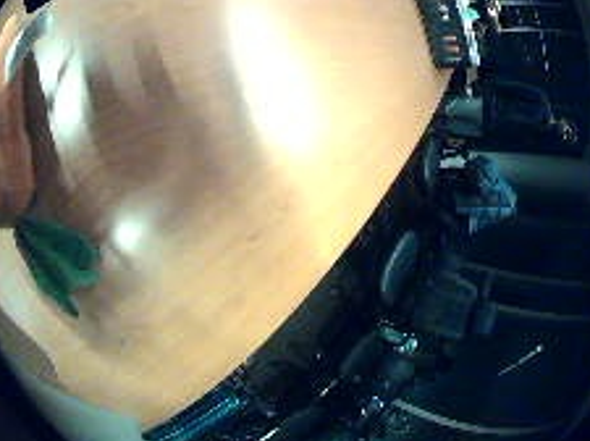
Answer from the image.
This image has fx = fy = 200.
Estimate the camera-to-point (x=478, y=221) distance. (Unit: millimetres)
1179 mm
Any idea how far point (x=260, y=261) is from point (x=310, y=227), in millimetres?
72 mm
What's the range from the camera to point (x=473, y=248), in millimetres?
1978 mm
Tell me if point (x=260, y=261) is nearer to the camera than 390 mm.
yes
